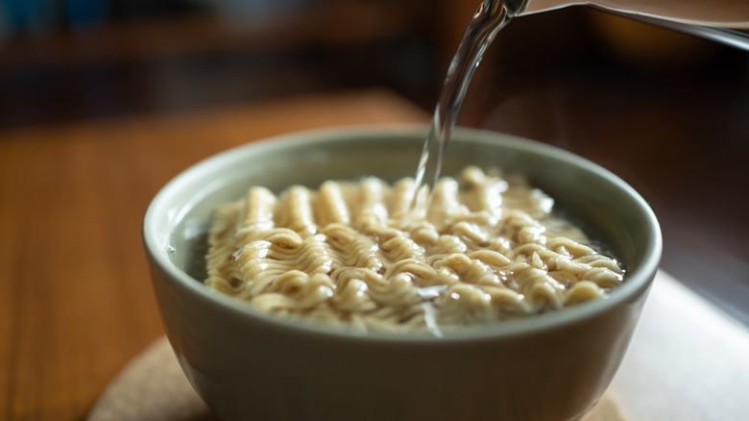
What's the span of the ramen noodles at (404,253) along its longest direction?
~12.5cm

distance camera the ramen noodles at (404,253)
~30.9cm

